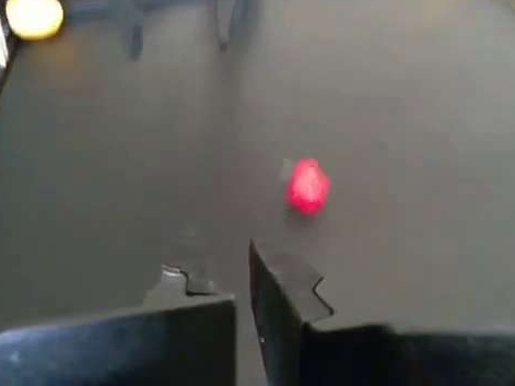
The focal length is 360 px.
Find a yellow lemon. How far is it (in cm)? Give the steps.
Pixel: (34, 9)
Endpoints: (7, 16), (62, 16)
Apparent size = 62 − 7 = 55 px
Physical size ≈ 7.9 cm
Distance = focal length × physical size / apparent size = 360 × 7.9 / 55 = 51.7 cm
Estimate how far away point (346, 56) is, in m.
0.438
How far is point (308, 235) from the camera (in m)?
0.300
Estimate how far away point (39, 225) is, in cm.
33.8
